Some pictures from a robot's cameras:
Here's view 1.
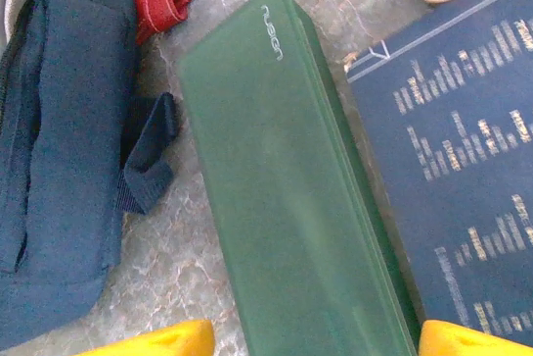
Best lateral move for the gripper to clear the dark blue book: left.
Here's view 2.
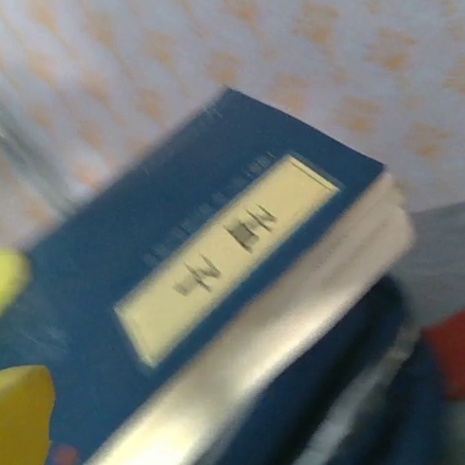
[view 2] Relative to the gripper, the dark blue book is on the left.
